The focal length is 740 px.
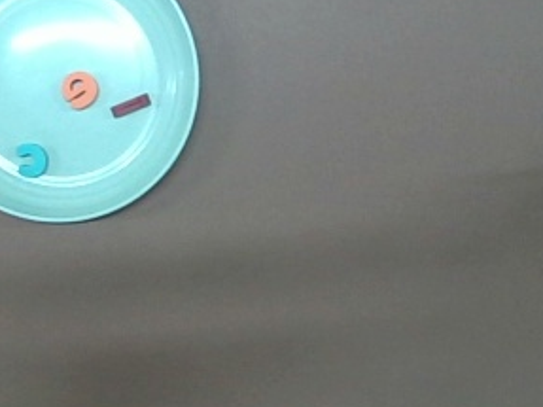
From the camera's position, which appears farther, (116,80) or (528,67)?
(528,67)

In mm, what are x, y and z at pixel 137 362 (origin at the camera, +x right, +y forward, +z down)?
(-103, 550, 121)

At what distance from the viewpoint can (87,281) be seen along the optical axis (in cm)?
53.6

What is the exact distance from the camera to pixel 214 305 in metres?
0.553

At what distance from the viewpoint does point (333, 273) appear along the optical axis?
0.563 metres

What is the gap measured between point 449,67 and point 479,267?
0.152 m

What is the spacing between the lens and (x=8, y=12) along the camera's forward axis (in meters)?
0.495

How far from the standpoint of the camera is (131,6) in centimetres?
50.7

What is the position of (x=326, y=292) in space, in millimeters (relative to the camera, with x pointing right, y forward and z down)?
(39, 564, 67)

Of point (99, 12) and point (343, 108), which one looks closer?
point (99, 12)

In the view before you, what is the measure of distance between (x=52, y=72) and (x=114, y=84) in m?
0.045

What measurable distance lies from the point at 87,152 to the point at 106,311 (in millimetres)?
121

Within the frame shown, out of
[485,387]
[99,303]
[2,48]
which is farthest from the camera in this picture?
[485,387]

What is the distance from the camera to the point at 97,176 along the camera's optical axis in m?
0.519

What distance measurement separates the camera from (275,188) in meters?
0.547

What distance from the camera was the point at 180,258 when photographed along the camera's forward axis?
54.4 cm

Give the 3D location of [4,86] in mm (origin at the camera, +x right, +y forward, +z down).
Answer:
(-190, 502, -84)

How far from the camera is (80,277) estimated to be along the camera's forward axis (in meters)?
0.535

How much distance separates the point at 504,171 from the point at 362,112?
11.6 cm

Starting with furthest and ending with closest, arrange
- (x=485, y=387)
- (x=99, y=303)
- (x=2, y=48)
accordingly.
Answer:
(x=485, y=387), (x=99, y=303), (x=2, y=48)

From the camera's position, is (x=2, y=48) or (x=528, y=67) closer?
(x=2, y=48)

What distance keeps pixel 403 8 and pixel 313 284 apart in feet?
0.695

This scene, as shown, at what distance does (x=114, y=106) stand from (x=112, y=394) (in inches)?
8.59
